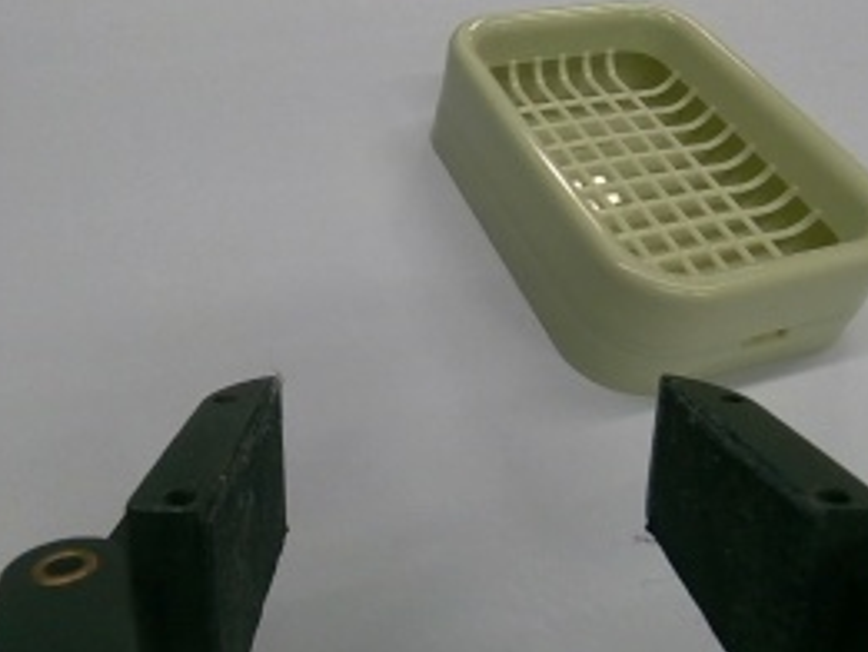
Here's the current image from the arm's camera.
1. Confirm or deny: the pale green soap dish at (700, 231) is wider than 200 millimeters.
Nope
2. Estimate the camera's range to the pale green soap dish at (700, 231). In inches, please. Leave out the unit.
7.5
